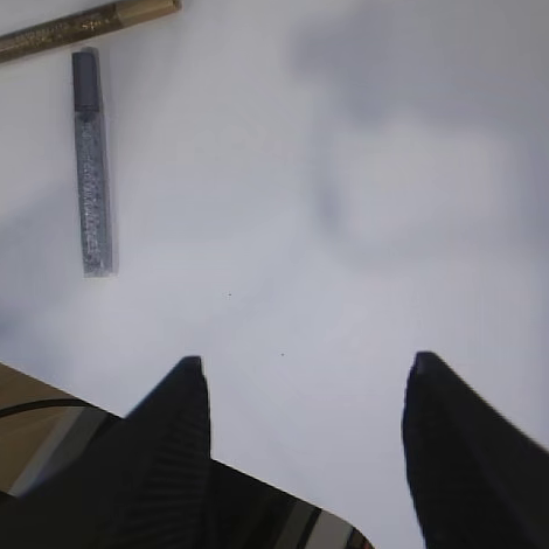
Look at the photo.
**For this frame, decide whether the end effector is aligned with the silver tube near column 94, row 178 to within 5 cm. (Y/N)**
N

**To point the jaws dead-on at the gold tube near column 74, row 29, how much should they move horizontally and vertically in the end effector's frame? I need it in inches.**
Left 4.9 in, up 2.0 in

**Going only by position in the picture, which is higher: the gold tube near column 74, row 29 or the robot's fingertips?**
The gold tube near column 74, row 29

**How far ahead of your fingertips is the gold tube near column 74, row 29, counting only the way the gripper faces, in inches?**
Approximately 10.1 in

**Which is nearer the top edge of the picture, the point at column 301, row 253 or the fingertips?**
The point at column 301, row 253

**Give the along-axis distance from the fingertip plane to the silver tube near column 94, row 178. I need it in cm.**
Approximately 23.1 cm

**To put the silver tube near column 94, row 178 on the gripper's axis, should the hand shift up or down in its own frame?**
Down

